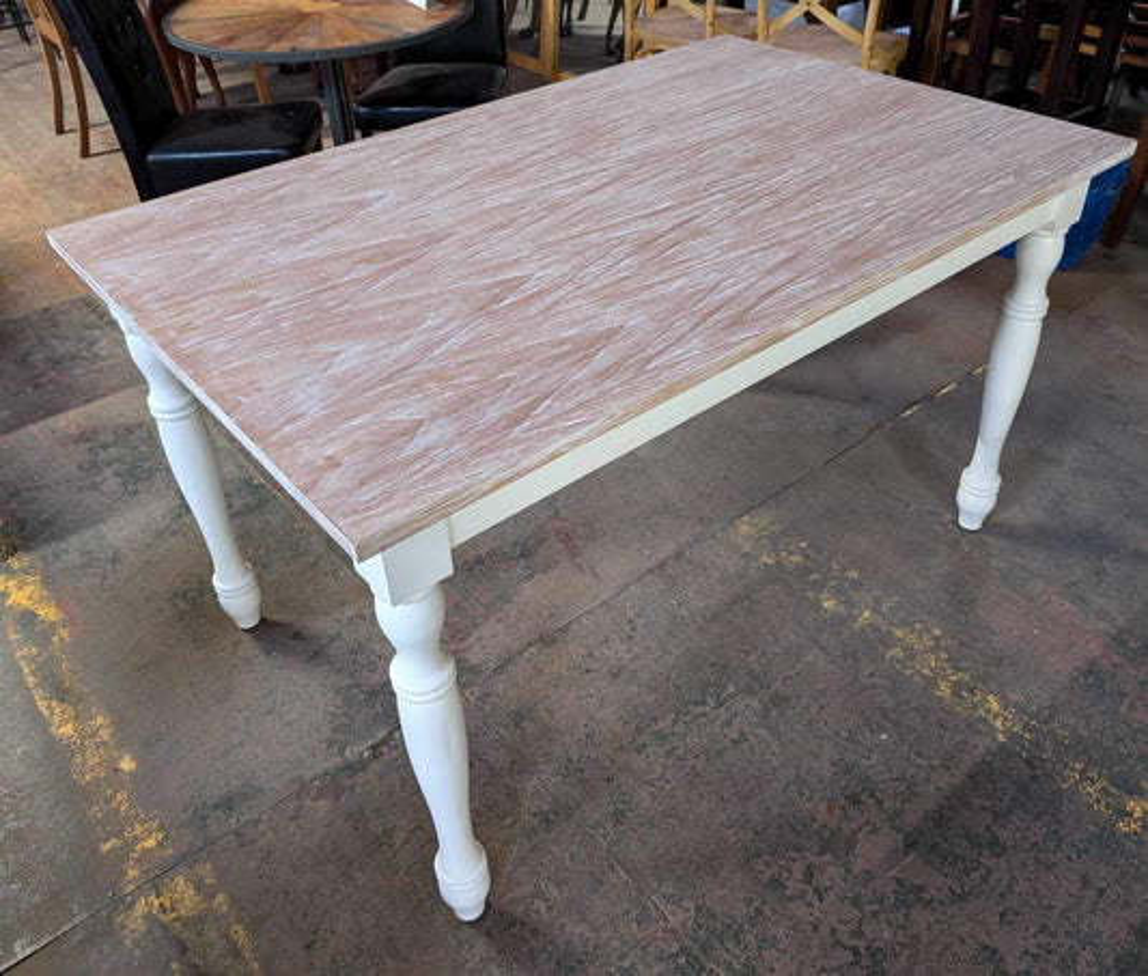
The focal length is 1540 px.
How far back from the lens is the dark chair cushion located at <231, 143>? 3.55 m
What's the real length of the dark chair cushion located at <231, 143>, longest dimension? 0.42 m
